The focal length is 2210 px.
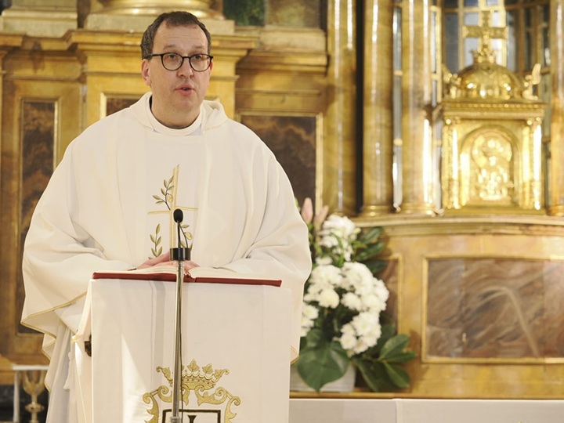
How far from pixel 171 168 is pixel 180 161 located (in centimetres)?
4

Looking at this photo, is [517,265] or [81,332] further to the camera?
[517,265]

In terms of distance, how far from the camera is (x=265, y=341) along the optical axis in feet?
22.9

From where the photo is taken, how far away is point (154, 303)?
22.6 feet

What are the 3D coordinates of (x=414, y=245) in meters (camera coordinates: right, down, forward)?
(0.89, 0.23, 14.85)

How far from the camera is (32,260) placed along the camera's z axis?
7.73 meters

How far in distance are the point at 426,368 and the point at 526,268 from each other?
93 centimetres

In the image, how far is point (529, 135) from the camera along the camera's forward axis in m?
15.8

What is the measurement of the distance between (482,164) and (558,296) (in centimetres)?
176

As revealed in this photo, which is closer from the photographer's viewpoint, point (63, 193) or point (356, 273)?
point (63, 193)

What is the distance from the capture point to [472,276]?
14.4 metres

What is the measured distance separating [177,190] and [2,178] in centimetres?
795

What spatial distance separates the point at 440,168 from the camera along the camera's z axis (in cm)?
1695

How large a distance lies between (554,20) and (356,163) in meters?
1.87

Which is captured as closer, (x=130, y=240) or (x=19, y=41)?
(x=130, y=240)

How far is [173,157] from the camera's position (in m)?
8.21

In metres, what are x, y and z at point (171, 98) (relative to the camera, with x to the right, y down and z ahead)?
(-0.40, -0.41, 7.96)

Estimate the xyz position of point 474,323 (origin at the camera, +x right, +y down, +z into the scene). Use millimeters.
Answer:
(1252, 732, 14367)

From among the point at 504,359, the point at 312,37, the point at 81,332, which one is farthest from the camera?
the point at 312,37

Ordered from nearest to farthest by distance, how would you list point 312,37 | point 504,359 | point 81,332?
1. point 81,332
2. point 504,359
3. point 312,37

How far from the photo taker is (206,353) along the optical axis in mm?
6848

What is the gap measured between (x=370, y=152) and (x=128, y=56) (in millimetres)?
2027

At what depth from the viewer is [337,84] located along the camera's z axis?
16734 millimetres
